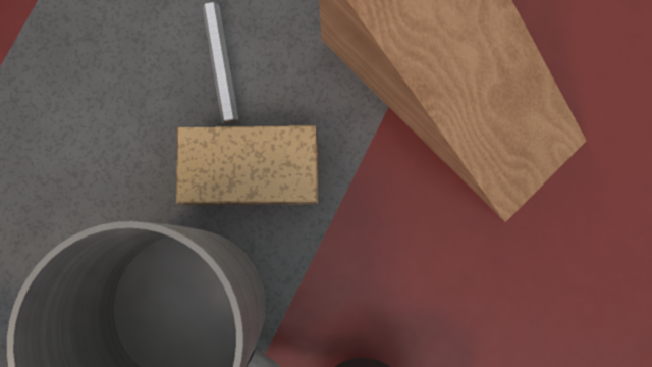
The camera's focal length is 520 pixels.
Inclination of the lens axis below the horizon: 85 deg
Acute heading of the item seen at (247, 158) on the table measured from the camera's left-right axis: 1 deg
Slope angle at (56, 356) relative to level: 88 deg
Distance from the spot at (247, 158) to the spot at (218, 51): 6.5 centimeters
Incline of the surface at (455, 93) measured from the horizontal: 32 deg
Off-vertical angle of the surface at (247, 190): 90 deg
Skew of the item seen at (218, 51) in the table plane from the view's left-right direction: 80 deg
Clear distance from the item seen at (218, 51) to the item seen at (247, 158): 0.6 centimeters
